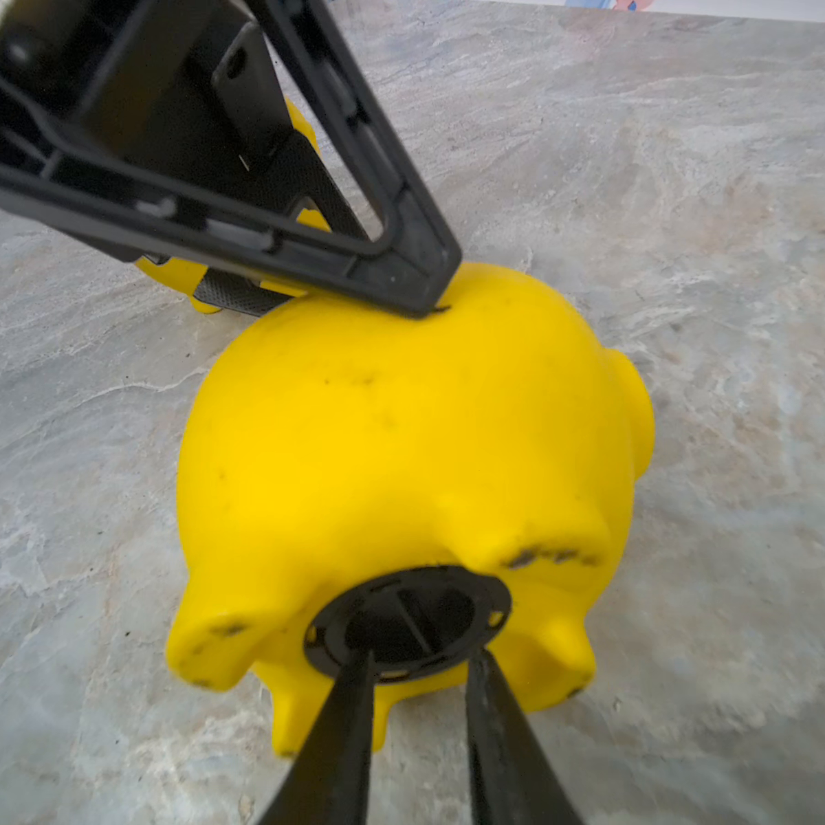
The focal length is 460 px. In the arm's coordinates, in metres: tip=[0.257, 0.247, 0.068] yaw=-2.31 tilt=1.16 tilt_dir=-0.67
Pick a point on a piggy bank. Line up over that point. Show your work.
Piggy bank: pixel (410, 465)
Where the gripper would land: (434, 685)
Error right in the image ≈ 0.004 m
Error up in the image ≈ 0.021 m
Image right, in the arm's axes = (cos(yaw), sin(yaw)) = (cos(-2.31), sin(-2.31)) = (-0.674, -0.739)
Image up, in the arm's axes = (-sin(yaw), cos(yaw)) = (0.739, -0.674)
Move = error right × image right + error up × image up = 0.004 × (-0.674, -0.739) + 0.021 × (0.739, -0.674) = (0.013, -0.017) m
Goal = tip + move = (0.257, 0.247) + (0.013, -0.017) = (0.270, 0.230) m
Distance to move = √(0.013² + (-0.017)²) = 0.021 m
Lined up already (within 0.02 m)? 0.021 ≥ 0.02, so no
